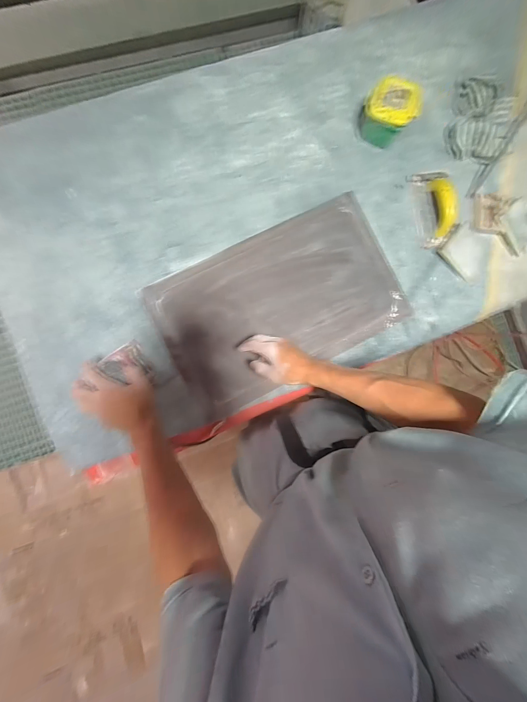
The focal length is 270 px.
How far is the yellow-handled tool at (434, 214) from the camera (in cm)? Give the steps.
Opposite edges: (426, 172), (441, 246)
Actual size parallel to the image plane: about 18.4 cm
Size in pixels = sqrt((441 - 426)^2 + (246 - 172)^2) = 76 px
Distance = focal length * actual size / size in pixels = 270 * 18.4 / 76 = 65.4 cm
